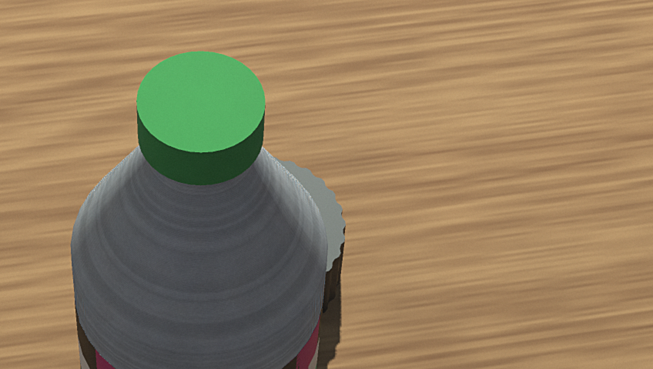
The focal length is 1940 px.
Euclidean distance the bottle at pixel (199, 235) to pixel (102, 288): 1.3 in.
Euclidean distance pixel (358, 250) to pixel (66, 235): 4.0 in.
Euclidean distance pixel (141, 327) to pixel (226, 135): 2.4 in.
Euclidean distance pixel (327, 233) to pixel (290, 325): 6.1 in.
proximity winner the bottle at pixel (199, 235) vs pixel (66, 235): The bottle at pixel (199, 235).
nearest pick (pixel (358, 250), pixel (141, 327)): Pixel (141, 327).
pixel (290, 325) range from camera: 19.2 in.
